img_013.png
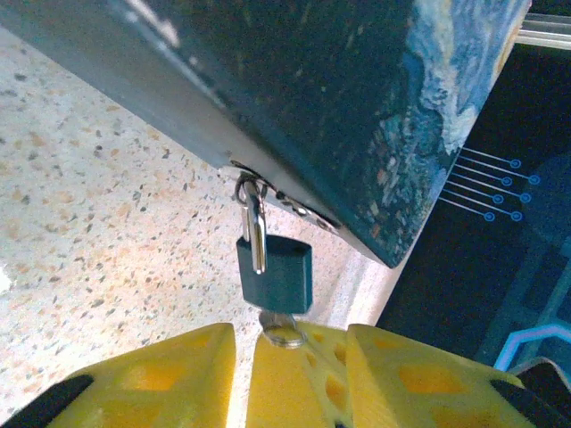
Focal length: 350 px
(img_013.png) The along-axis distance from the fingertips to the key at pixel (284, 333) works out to 2.3 centimetres.
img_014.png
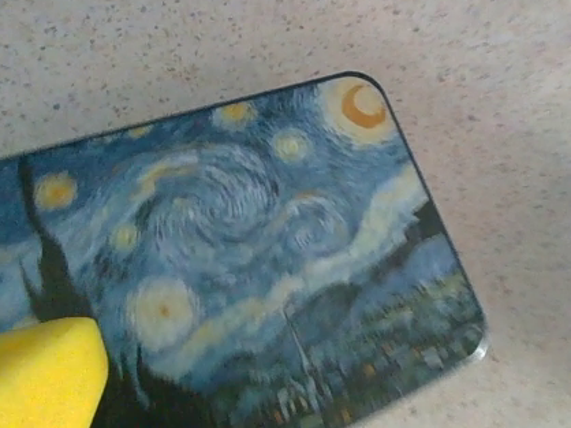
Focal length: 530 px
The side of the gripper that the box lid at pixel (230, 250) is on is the left.
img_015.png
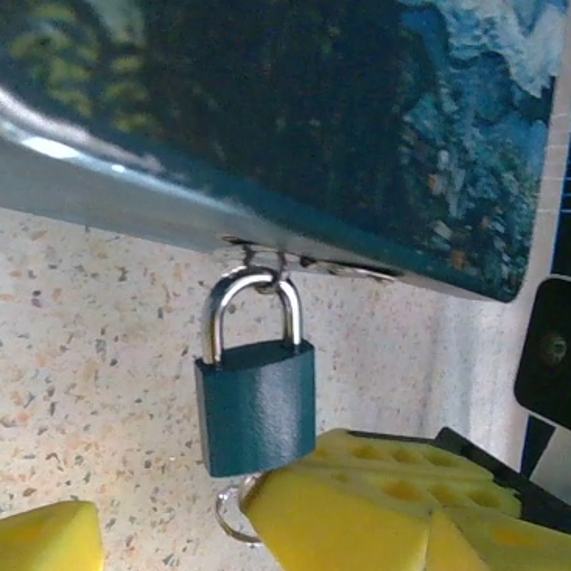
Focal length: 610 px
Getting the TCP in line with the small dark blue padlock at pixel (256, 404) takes 0.2 centimetres to the left and 0.3 centimetres up.
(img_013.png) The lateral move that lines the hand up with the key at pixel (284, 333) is 0.2 centimetres to the left.
